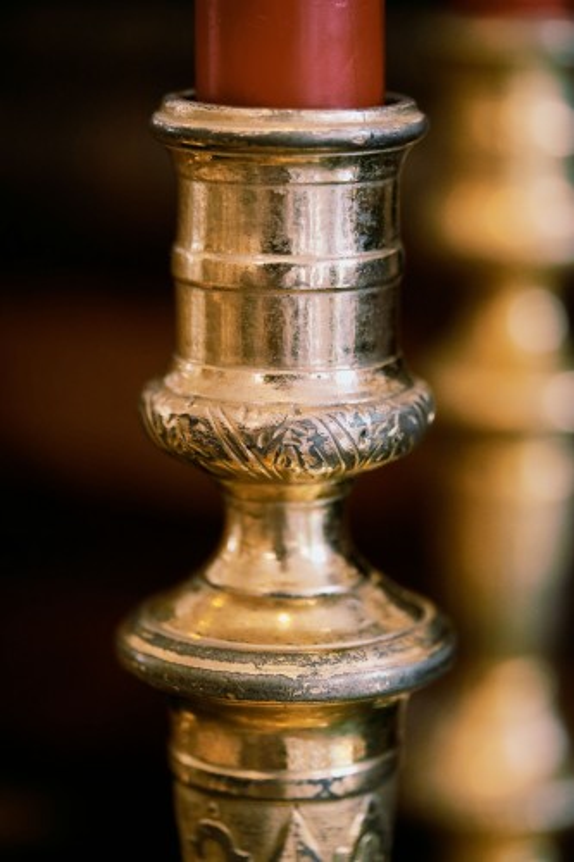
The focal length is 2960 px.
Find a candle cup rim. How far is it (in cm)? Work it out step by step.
Pixel: (287, 124)
Opposite edges: (152, 124), (424, 128)
Span in the image = √((424 − 152)² + (128 − 124)²) = 272 px
Physical span ≈ 3.2 cm
Distance = focal length × physical span / span in the image = 2960 × 3.2 / 272 = 34.8 cm
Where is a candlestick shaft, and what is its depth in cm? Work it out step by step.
Pixel: (283, 474)
Opposite edges: (283, 857), (288, 112)
Span in the image = √((288 − 283)² + (857 − 112)²) = 745 px
Physical span ≈ 9.0 cm
Distance = focal length × physical span / span in the image = 2960 × 9.0 / 745 = 35.8 cm
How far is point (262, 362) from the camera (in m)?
0.353
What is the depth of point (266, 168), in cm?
34.7
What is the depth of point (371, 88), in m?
0.357
